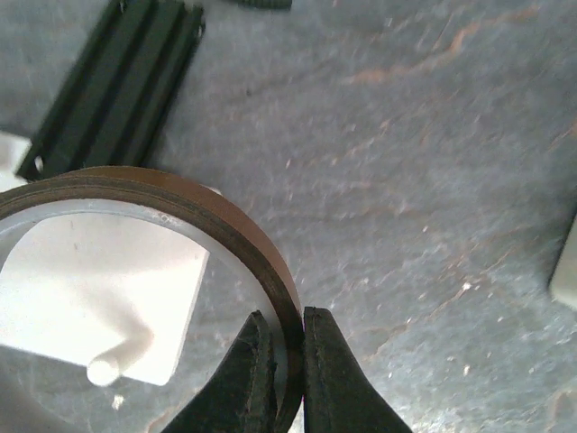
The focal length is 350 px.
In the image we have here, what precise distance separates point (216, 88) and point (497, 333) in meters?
0.260

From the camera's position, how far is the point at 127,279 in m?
0.213

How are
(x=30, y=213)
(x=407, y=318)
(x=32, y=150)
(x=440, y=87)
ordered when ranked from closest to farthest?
(x=30, y=213) < (x=32, y=150) < (x=407, y=318) < (x=440, y=87)

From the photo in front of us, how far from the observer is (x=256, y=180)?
0.800ft

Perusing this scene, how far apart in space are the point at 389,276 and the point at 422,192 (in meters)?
0.065

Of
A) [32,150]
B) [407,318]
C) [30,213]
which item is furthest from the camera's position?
[407,318]

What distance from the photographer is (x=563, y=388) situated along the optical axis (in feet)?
0.773

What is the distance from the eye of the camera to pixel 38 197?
0.078 m

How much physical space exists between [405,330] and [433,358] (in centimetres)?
2.6

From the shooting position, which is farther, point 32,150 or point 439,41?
point 439,41

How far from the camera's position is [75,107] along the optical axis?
212 millimetres

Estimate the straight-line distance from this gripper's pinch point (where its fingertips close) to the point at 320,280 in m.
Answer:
0.142

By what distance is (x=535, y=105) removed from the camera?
10.57 inches

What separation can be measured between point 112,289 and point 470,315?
9.20 inches

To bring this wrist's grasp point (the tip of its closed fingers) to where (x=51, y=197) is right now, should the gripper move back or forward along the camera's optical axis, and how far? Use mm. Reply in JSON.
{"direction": "back", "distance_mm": 17}

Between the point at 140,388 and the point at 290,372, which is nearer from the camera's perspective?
the point at 290,372

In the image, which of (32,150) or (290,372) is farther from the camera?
(32,150)

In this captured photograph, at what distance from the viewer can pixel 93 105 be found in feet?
0.698

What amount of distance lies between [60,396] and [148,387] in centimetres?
5.3

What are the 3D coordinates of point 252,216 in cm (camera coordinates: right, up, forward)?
(-2.8, 0.3, 24.0)

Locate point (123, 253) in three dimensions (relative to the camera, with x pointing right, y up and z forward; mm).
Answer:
(-104, -21, 214)

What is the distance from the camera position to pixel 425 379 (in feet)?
0.755

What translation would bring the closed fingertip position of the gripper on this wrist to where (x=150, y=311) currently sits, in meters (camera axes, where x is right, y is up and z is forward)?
(-0.087, -0.022, 0.116)

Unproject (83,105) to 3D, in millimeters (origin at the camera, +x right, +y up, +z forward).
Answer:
(-129, 70, 213)

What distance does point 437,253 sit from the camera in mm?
244

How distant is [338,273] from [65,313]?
0.170m

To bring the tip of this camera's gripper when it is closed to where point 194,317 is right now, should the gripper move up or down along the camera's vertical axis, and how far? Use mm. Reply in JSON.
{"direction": "down", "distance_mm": 29}
